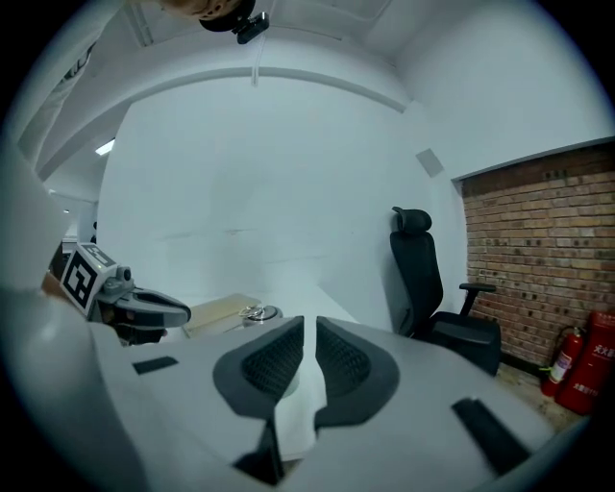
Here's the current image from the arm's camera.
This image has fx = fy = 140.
the spot at pixel (278, 195)/the spot at pixel (373, 206) farther from lens: the spot at pixel (373, 206)
the spot at pixel (418, 162)-the spot at pixel (429, 267) closer to camera: the spot at pixel (429, 267)
sensor-to-spot at pixel (278, 193) distance: 67.1 centimeters
